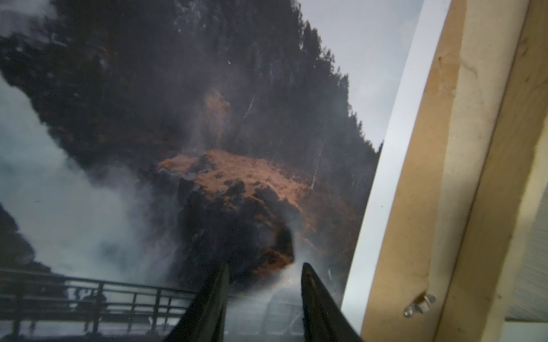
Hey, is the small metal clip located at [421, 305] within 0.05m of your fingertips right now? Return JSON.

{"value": false}

